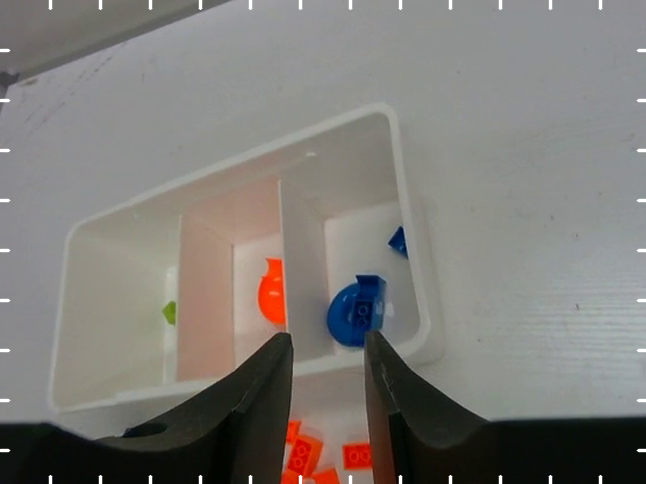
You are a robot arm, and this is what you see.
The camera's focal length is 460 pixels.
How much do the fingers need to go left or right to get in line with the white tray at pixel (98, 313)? left: 0.183 m
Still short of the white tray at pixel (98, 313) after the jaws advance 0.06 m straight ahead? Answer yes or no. yes
